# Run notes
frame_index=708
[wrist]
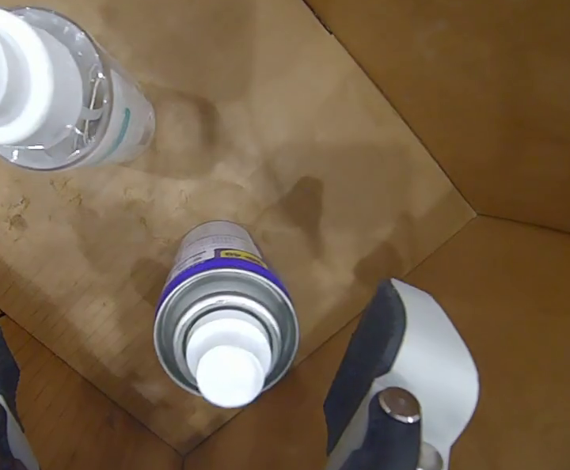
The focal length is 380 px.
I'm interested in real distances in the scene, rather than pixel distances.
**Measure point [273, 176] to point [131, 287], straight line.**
Around 9.9 centimeters.

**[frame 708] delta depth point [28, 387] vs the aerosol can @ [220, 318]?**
Point [28, 387] sits 5.6 centimeters further back.

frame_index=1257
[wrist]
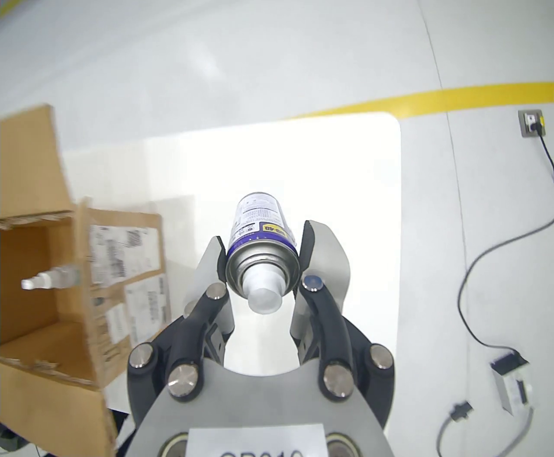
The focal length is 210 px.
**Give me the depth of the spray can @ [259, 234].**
The depth is 10.7 centimeters.

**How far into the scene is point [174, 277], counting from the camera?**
It's 38.3 centimeters away.

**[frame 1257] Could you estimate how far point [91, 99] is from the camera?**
The depth is 110.0 centimeters.

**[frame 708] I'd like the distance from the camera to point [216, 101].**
18.9 centimeters from the camera.

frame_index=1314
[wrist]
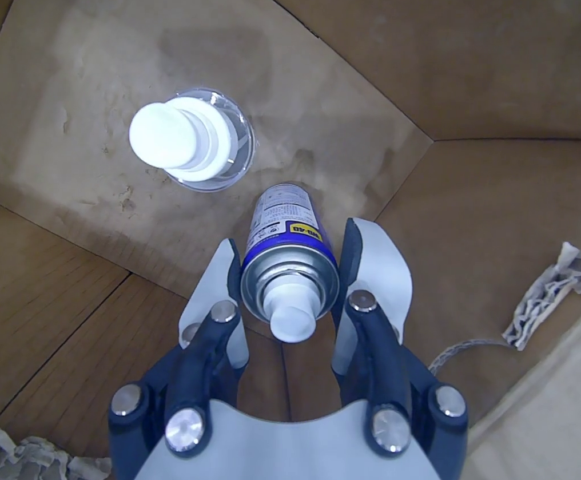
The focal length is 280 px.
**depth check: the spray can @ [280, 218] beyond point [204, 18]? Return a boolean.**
False

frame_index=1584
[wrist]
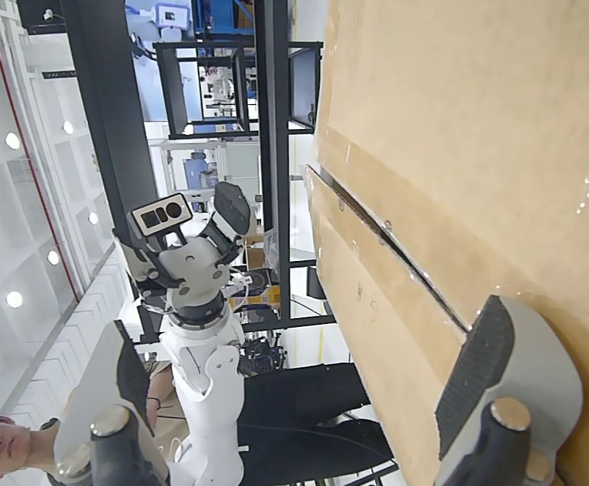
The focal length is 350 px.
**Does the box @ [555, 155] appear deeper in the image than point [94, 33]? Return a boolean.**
False

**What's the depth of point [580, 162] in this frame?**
The depth is 7.3 centimeters.

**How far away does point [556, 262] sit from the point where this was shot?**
7.9 centimeters from the camera.

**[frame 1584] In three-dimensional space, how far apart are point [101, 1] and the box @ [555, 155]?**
Straight line: 83.9 centimeters.

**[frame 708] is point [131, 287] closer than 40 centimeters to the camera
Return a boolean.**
True

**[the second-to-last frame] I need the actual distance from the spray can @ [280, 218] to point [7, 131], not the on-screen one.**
It's about 21.3 centimeters.

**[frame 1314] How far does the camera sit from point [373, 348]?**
The depth is 7.4 centimeters.

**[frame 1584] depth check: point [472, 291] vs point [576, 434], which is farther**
Looks like point [472, 291].

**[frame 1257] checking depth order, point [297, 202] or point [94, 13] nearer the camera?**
Point [297, 202] is the nearer one.

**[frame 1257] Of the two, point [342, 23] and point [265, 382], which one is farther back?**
Point [342, 23] is more distant.

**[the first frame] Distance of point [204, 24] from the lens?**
Estimated at 18.1 centimeters.

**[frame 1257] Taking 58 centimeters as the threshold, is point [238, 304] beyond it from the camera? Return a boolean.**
False

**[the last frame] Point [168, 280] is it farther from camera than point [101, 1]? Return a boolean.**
False

